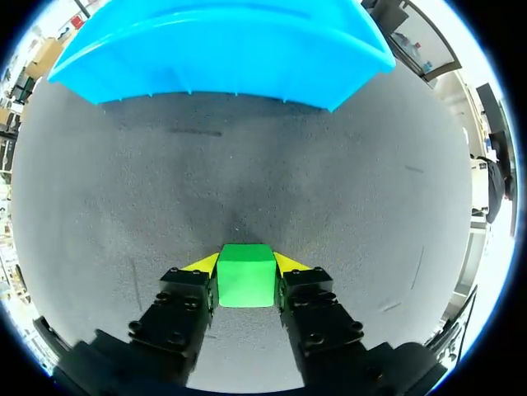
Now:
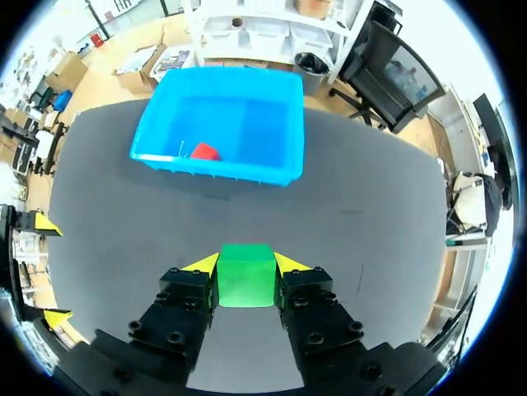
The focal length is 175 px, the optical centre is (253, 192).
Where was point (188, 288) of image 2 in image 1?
on the gripper
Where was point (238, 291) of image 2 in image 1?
moved
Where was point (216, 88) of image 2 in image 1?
out of view
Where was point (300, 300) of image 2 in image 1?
on the gripper
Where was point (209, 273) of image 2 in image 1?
on the gripper
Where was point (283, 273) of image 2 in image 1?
on the gripper
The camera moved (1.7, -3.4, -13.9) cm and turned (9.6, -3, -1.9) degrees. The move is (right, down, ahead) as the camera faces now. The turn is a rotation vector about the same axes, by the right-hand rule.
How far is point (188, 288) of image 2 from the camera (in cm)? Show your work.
Match in image 1: it moves with the camera, so can't triangulate
Depth by eye ≈ 7.0 cm
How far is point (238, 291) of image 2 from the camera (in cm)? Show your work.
Match in image 1: it moved, so can't triangulate
Depth by eye ≈ 9.0 cm
